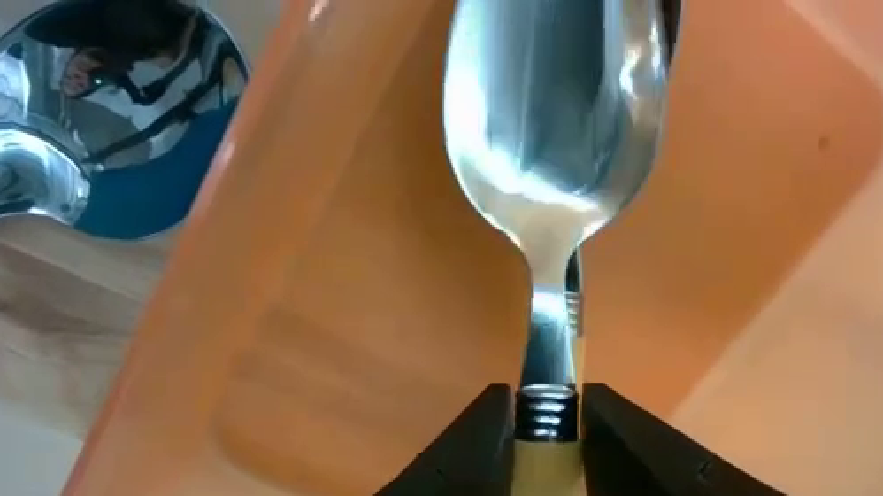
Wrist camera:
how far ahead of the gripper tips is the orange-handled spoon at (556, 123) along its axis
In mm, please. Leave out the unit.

8

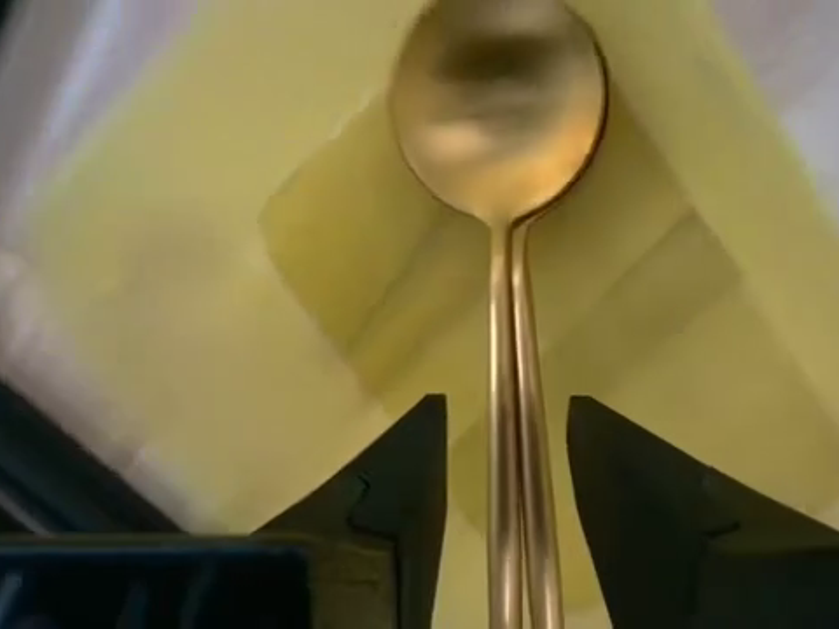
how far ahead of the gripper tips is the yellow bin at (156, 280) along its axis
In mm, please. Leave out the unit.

80

